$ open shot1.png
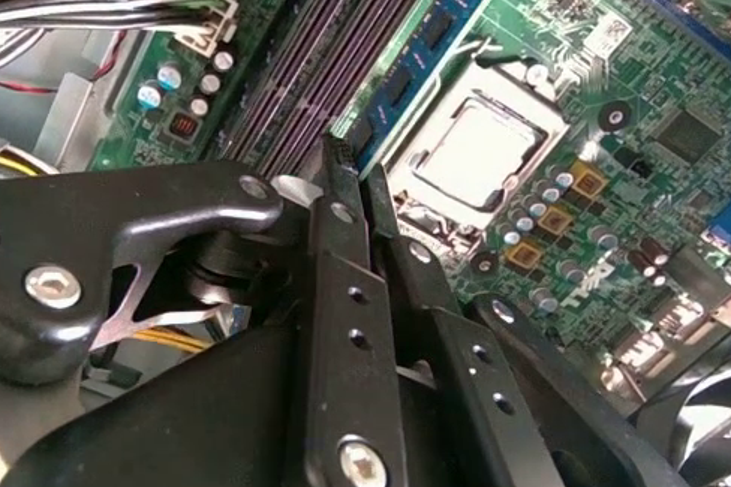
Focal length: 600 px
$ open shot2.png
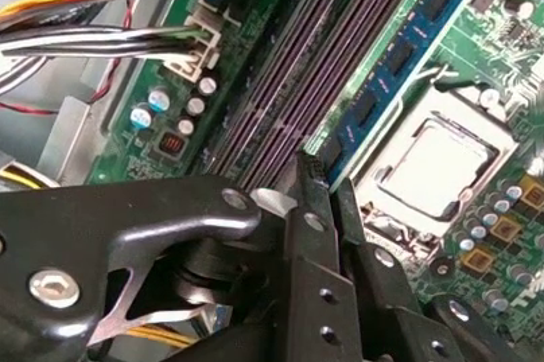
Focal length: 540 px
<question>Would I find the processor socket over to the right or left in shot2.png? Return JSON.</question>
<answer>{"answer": "right"}</answer>
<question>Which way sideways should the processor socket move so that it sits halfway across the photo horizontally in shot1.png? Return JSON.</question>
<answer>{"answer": "left"}</answer>
